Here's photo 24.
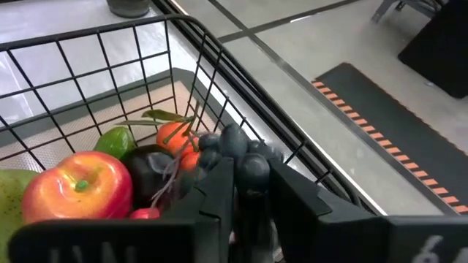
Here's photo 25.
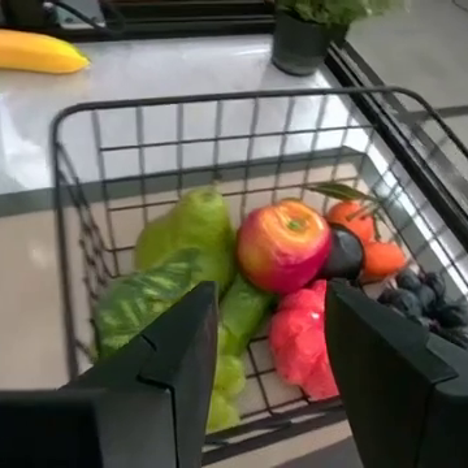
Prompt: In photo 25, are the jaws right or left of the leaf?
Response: left

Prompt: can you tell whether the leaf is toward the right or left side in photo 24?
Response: left

